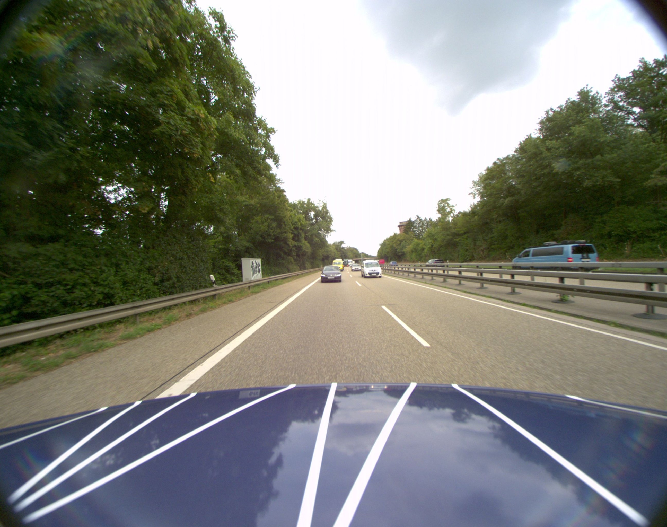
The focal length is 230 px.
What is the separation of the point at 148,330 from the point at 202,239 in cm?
821

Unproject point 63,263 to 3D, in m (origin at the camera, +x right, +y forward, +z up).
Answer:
(-7.13, 6.16, 0.07)

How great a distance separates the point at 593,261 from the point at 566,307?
10.0m

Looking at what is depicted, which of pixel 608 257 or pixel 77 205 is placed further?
pixel 608 257

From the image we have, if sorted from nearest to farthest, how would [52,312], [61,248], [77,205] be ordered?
[52,312] → [77,205] → [61,248]

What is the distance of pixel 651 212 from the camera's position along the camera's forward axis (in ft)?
66.4

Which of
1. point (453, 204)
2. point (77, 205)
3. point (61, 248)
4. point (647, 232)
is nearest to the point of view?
point (77, 205)

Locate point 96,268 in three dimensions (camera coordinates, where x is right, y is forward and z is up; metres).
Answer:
(-6.94, 6.83, -0.07)

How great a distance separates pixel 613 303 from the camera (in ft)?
18.2

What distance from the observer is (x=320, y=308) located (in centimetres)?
872

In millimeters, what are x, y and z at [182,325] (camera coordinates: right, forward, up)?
(-4520, 6969, -1766)

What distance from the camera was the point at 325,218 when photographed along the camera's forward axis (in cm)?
6115

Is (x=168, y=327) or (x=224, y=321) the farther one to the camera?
(x=224, y=321)

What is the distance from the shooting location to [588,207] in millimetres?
22987

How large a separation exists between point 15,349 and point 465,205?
164 ft

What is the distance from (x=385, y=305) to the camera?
29.7 feet

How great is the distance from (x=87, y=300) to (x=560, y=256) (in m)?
23.0

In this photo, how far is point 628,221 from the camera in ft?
65.6

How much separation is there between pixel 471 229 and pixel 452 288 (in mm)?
40013

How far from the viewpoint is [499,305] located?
8.49m

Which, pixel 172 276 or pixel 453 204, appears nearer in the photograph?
pixel 172 276

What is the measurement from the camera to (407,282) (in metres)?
18.3

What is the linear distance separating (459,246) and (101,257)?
166 ft
